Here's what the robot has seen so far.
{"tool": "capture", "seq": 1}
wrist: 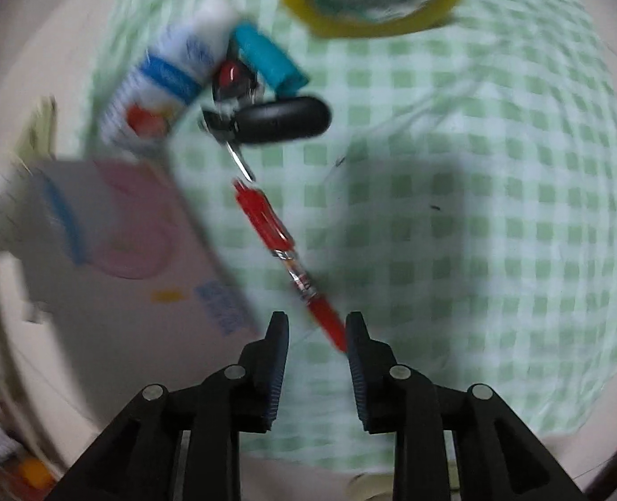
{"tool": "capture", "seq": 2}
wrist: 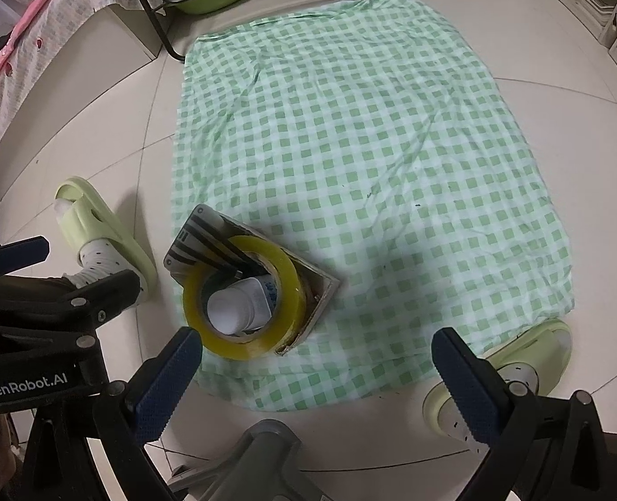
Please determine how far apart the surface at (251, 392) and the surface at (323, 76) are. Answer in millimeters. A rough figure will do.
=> A string stretched from the surface at (251, 392) to the surface at (323, 76) would measure 546 millimetres.
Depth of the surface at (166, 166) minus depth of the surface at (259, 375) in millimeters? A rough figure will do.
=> Along the optical axis, the surface at (166, 166) is offset behind the surface at (259, 375) by 100 millimetres.
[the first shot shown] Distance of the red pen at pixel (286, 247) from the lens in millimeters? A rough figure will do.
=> The camera is separated from the red pen at pixel (286, 247) by 161 millimetres.
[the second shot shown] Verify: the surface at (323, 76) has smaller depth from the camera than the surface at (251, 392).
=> Nope
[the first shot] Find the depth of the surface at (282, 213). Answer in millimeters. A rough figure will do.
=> The range from the camera to the surface at (282, 213) is 161 millimetres.
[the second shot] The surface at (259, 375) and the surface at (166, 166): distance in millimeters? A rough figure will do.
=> The distance of the surface at (259, 375) from the surface at (166, 166) is about 418 millimetres.
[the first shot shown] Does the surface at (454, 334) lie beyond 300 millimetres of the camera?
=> Nope
